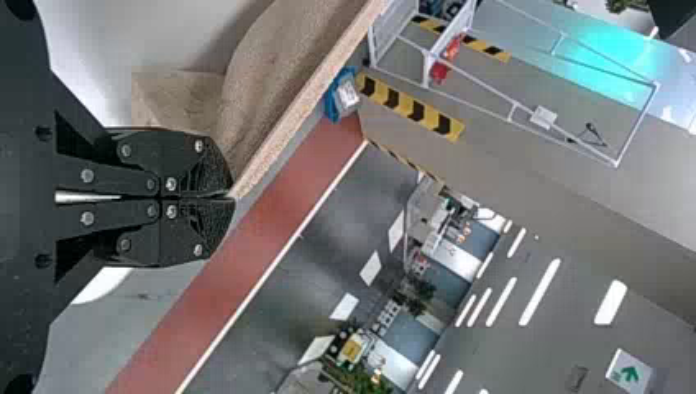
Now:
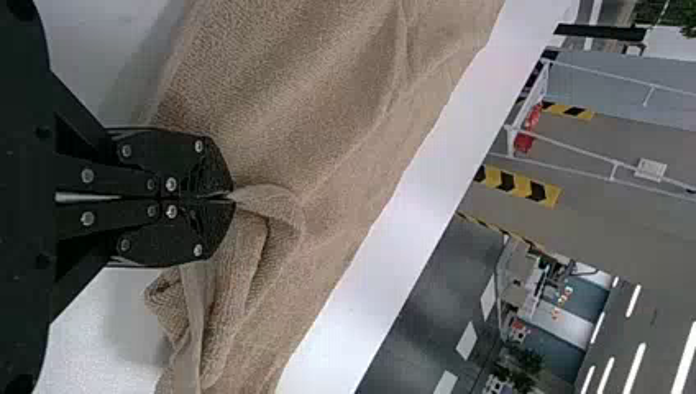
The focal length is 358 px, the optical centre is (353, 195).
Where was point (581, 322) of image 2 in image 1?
[473, 260]
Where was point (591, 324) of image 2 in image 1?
[480, 261]
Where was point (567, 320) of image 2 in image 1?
[461, 257]
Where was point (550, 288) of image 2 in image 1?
[453, 228]
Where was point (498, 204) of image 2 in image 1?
[407, 134]
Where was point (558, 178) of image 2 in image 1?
[464, 113]
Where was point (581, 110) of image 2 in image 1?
[499, 51]
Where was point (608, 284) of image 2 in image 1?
[500, 229]
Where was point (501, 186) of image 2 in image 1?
[412, 115]
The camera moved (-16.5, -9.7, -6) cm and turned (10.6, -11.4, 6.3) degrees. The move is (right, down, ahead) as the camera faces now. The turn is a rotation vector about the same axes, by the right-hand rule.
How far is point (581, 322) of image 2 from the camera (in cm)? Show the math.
In image 1: (473, 260)
Lens distortion: small
With the camera's turn undone = (473, 260) rotated by (-10.6, 11.4, -6.3) degrees = (580, 322)
Disparity in x = 580 - 581 = -1 px, too small to triangulate
Estimated depth ~ 1171.9 cm
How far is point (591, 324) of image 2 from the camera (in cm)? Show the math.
In image 1: (480, 261)
Lens distortion: small
With the camera's turn undone = (480, 261) rotated by (-10.6, 11.4, -6.3) degrees = (589, 322)
Disparity in x = 589 - 591 = -2 px, too small to triangulate
Estimated depth ~ 1157.9 cm
